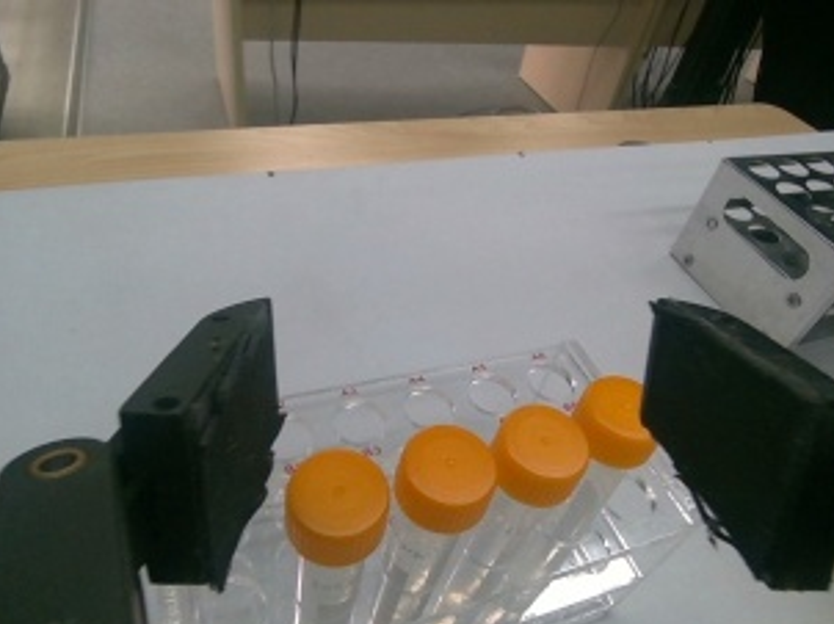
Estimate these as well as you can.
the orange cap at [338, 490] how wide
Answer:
About 19 millimetres
